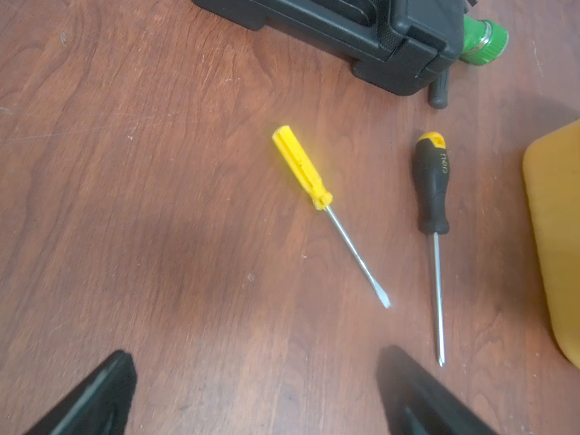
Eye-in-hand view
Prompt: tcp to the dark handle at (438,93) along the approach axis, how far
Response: About 23.6 cm.

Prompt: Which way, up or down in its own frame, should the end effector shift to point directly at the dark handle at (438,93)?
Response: Up.

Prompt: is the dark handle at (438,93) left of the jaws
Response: No.

